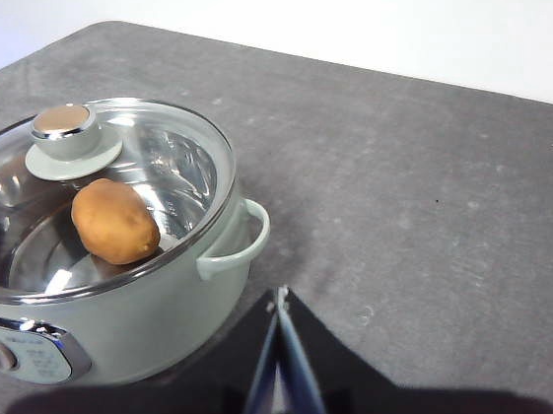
Drawing a vertical line through the potato, how many of the lid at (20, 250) and the potato lie strictly to its right in the picture: one or none?
Answer:
none
Were the lid and the potato swapped, would the camera then see the potato to the left or right of the lid?
Answer:
left
